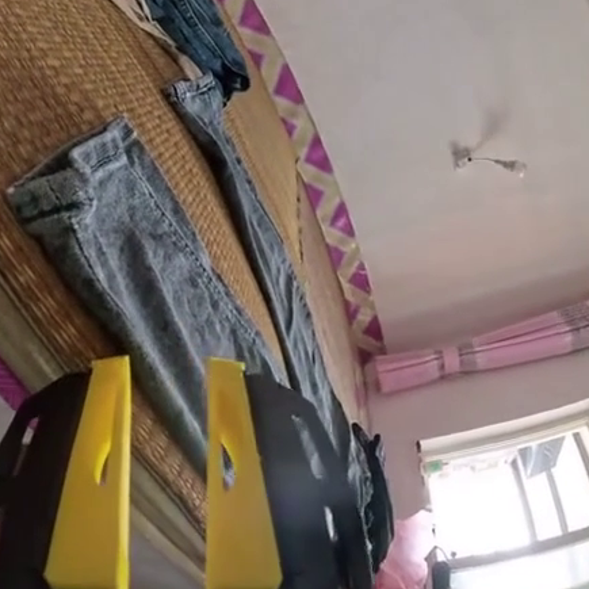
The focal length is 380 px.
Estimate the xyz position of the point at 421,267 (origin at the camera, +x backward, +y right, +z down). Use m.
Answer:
(-2.959, 0.983, -0.222)

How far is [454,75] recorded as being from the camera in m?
2.225

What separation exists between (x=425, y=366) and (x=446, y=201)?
1.235 meters

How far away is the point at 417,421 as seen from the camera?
2810 mm

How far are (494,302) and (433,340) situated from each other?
0.614 meters

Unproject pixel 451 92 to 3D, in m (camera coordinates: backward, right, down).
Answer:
(-2.290, 1.075, -1.289)

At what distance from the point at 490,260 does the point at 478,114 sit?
1091 millimetres

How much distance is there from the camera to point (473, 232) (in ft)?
9.224

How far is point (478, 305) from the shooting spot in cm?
311.7

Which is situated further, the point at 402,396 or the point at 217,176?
the point at 402,396

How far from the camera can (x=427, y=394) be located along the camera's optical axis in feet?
9.721

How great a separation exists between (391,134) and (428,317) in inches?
58.20

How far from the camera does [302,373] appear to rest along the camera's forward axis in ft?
2.335

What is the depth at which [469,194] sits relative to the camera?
2.663m

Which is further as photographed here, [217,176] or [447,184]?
[447,184]

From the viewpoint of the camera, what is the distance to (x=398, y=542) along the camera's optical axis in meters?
1.719

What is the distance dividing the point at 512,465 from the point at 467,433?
43.0 cm

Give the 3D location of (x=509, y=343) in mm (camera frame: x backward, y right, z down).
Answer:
(-2822, 1699, 308)

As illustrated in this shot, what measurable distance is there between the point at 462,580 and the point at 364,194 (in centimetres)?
258.0

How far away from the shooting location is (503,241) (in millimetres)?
2837
